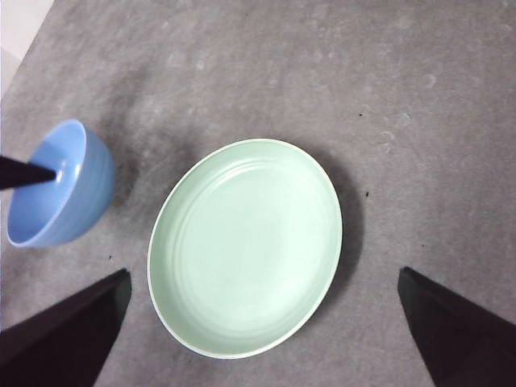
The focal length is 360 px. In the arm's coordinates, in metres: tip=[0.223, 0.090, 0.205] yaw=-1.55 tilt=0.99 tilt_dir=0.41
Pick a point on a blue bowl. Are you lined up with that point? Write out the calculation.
Blue bowl: pixel (51, 203)
Going straight down, the gripper lands at: (391, 343)
Gap right in the image ~ -0.343 m
Gap up in the image ~ 0.159 m
Image right, in the arm's axes = (cos(yaw), sin(yaw)) = (cos(-1.55), sin(-1.55)) = (0.021, -1.000)
Image up, in the arm's axes = (-sin(yaw), cos(yaw)) = (1.000, 0.021)
Move = gap right * image right + gap up * image up = -0.343 * (0.021, -1.000) + 0.159 * (1.000, 0.021) = (0.152, 0.346) m
New position = tip + move = (0.223, 0.090) + (0.152, 0.346) = (0.375, 0.436) m
Distance to move = sqrt(0.152**2 + 0.346**2) = 0.378 m
Lined up (within 0.02 m)? 0.378 >= 0.02, so no
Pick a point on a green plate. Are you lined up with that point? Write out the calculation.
Green plate: pixel (244, 247)
Going straight down, the gripper lands at: (391, 343)
Gap right in the image ~ -0.119 m
Gap up in the image ~ 0.088 m
Image right, in the arm's axes = (cos(yaw), sin(yaw)) = (cos(-1.55), sin(-1.55)) = (0.021, -1.000)
Image up, in the arm's axes = (-sin(yaw), cos(yaw)) = (1.000, 0.021)
Move = gap right * image right + gap up * image up = -0.119 * (0.021, -1.000) + 0.088 * (1.000, 0.021) = (0.086, 0.121) m
New position = tip + move = (0.223, 0.090) + (0.086, 0.121) = (0.309, 0.211) m
Distance to move = sqrt(0.086**2 + 0.121**2) = 0.148 m
Lined up (within 0.02 m)? 0.148 >= 0.02, so no
